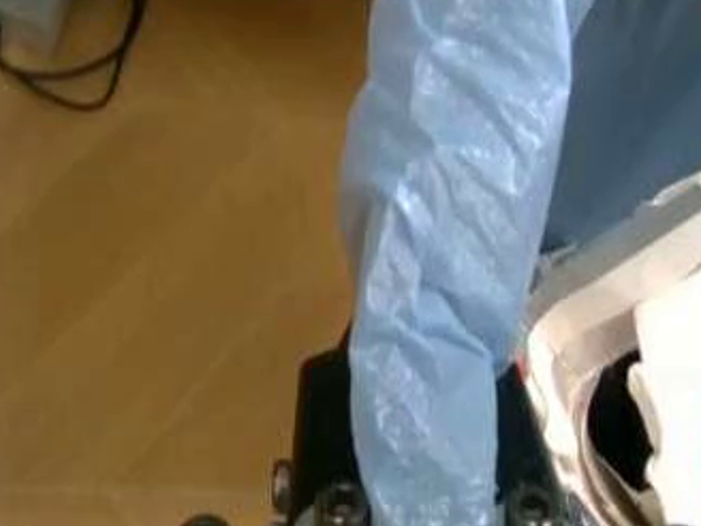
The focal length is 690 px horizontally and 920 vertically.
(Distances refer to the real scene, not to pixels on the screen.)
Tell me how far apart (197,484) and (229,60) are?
1.494 ft

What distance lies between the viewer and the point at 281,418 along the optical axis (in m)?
0.823

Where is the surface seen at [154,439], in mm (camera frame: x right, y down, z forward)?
(-224, 153, 794)

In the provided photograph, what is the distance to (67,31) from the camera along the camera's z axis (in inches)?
37.98

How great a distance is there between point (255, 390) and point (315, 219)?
0.197m

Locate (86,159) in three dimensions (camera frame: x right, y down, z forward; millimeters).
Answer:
(-338, -99, 902)

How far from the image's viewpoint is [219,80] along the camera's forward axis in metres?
0.982

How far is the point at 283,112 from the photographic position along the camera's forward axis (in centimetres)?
98.2

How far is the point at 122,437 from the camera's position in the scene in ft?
2.582

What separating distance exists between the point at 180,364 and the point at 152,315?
0.059 meters

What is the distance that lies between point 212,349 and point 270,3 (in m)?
0.419

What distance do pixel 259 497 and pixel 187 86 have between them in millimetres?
440

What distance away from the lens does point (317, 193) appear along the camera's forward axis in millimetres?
946

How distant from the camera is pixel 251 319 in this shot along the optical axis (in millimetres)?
867

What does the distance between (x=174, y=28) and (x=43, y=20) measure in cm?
17.1

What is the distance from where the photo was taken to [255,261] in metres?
0.895

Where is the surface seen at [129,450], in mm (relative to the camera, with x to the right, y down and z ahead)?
(-251, 161, 784)

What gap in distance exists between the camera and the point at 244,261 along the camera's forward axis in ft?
2.929
